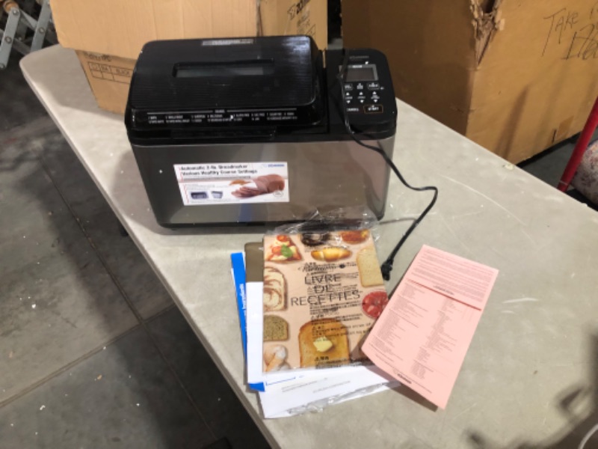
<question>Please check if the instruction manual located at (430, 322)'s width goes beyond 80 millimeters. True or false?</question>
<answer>True.</answer>
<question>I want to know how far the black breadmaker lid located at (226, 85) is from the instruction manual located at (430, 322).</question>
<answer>Roughly 458 millimeters.</answer>
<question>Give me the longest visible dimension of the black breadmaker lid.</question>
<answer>Roughly 282 millimeters.</answer>
